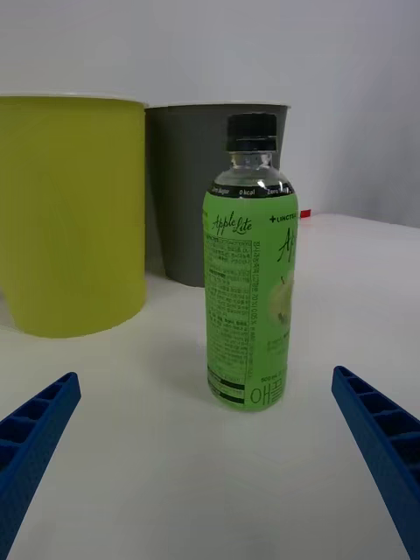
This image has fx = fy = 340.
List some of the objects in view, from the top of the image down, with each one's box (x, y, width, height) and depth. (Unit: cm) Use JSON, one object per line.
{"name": "yellow bucket", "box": [0, 96, 145, 241], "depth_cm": 29.5}
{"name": "dark gray bucket", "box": [146, 103, 142, 183], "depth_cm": 39.8}
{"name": "green bottle", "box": [203, 113, 95, 298], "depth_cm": 20.1}
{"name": "red object", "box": [300, 209, 12, 10], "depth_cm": 84.1}

